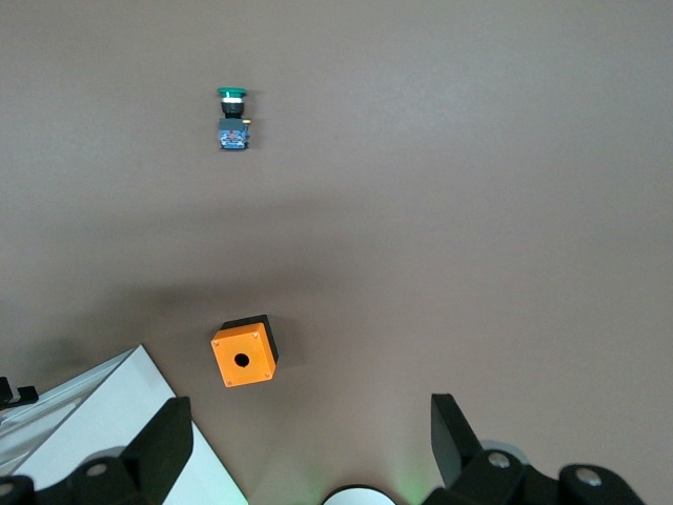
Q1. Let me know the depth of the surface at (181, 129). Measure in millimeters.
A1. I'd estimate 567 millimeters.

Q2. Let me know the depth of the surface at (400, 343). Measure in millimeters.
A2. I'd estimate 640 millimeters.

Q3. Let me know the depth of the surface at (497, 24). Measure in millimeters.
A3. I'd estimate 523 millimeters.

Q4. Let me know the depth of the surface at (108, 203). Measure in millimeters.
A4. I'd estimate 596 millimeters.

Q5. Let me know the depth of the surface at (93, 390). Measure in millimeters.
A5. I'd estimate 518 millimeters.

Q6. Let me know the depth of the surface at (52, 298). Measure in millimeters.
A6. I'd estimate 635 millimeters.

